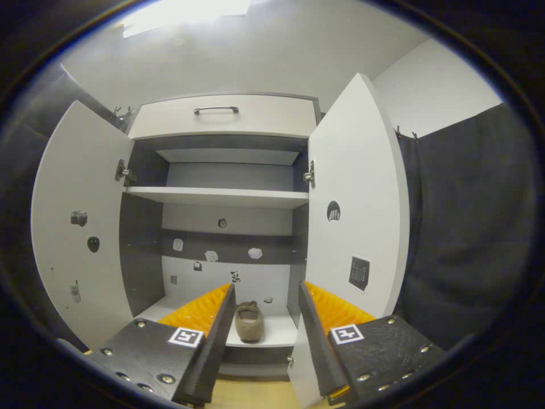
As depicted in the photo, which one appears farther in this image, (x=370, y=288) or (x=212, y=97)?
(x=212, y=97)

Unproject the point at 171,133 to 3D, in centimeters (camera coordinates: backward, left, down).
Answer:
(-37.4, 24.9, -20.3)

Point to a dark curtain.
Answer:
[469,228]

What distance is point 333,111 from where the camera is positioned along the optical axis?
0.857 feet

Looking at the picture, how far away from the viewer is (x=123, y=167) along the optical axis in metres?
0.340

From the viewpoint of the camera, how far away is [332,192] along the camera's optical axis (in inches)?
10.79

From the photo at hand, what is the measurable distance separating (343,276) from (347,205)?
4.24 inches

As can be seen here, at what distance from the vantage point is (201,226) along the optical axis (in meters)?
0.615

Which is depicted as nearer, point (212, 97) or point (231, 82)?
point (212, 97)

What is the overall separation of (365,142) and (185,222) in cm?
62.3

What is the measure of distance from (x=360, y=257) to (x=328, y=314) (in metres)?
0.115

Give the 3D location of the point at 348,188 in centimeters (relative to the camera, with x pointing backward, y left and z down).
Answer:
(-22.8, -10.1, -2.4)

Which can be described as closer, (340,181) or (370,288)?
(370,288)

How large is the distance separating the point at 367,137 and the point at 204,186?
579 mm

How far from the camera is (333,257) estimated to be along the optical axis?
24.9cm

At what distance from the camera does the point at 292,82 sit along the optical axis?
1260 mm

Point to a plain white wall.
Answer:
(269, 62)

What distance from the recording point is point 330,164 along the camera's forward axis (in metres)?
0.285

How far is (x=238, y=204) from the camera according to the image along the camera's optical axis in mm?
573
